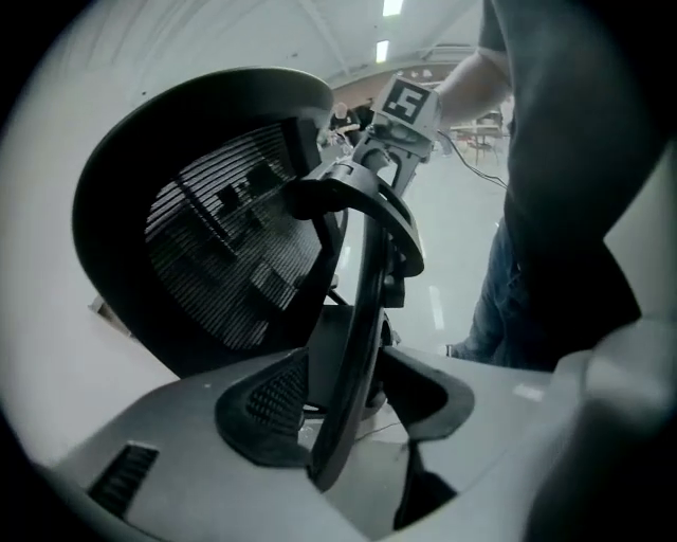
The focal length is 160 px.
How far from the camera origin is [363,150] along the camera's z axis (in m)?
0.225

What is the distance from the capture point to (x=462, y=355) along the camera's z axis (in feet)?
2.396

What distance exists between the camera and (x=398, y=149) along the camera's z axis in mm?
200

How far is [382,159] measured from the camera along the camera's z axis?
0.777 ft

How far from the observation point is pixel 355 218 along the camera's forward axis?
2484mm

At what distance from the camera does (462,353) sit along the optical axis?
0.733m

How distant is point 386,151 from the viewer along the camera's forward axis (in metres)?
0.214

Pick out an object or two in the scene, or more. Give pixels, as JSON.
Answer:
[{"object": "curved frame bar", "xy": [360, 317]}]
